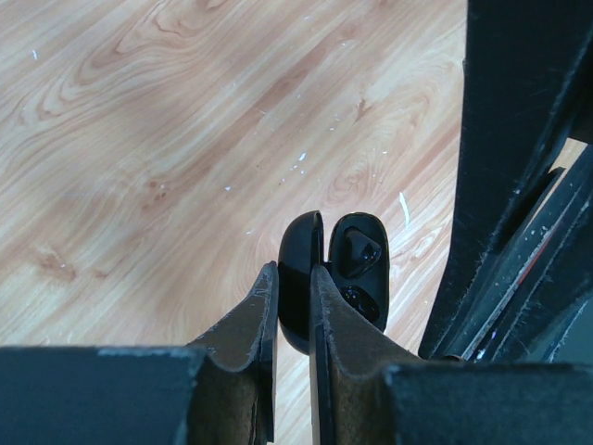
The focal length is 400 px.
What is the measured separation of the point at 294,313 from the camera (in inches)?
5.49

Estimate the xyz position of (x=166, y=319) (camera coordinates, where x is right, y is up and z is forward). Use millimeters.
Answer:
(-101, -75, 309)

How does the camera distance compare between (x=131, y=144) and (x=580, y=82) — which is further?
(x=131, y=144)

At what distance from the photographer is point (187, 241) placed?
0.32 m

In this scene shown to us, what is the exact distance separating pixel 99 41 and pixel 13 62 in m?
0.06

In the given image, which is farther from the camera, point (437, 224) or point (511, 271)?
point (437, 224)

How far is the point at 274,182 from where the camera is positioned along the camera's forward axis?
34.1cm

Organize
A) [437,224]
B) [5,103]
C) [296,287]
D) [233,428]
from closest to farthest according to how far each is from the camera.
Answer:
[233,428]
[296,287]
[5,103]
[437,224]

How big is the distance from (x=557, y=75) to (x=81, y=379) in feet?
0.25

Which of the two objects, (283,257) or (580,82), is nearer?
(580,82)

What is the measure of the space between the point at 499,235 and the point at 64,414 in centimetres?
8.4

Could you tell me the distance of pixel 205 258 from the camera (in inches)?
12.62

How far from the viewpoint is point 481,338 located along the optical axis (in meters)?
0.10

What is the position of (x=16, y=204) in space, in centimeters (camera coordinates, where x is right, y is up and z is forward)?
(-20.4, 1.3, 29.0)

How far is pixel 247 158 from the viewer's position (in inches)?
13.26

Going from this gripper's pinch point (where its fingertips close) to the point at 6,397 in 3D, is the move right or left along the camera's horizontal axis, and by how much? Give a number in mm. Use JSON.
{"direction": "left", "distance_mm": 23}

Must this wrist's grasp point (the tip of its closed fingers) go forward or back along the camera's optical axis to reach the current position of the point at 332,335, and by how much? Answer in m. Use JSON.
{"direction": "back", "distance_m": 0.063}

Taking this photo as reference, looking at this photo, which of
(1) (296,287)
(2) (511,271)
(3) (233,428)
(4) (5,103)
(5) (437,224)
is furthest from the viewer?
(5) (437,224)

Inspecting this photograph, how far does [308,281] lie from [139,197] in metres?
0.22

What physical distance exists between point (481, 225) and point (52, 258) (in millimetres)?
303

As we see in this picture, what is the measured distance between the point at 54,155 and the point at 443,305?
304 mm

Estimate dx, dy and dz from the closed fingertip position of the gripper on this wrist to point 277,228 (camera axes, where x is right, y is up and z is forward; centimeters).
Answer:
(-1.6, 1.4, 18.9)

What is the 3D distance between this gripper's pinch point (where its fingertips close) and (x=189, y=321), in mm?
193

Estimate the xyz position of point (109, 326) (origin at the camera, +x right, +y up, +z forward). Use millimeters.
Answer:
(-140, -78, 298)

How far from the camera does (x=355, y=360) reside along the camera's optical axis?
72mm

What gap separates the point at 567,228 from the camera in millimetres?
74

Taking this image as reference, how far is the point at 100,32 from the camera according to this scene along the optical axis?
12.45 inches
